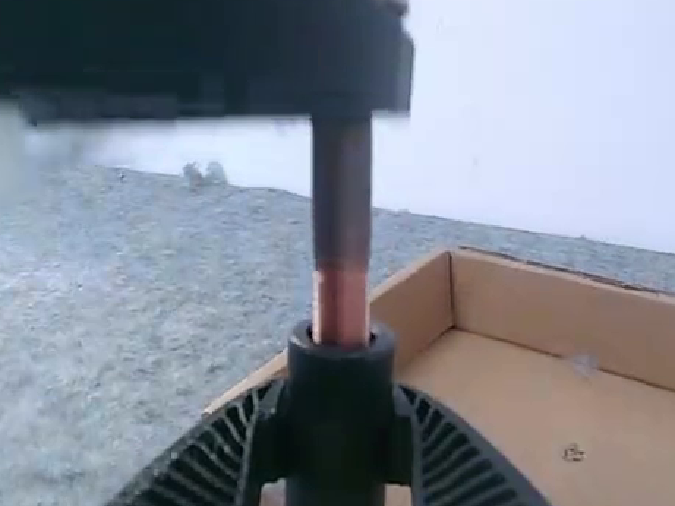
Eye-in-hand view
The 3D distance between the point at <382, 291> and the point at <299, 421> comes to 0.15 m.
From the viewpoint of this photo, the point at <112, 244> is 0.42 m away.
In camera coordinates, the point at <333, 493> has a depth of 0.11 m.
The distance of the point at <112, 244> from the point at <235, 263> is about 0.08 m.
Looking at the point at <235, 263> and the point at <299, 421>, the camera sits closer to the point at <299, 421>.
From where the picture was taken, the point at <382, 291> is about 0.26 m away.
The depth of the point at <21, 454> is 0.25 m.
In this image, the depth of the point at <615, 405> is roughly 0.26 m.
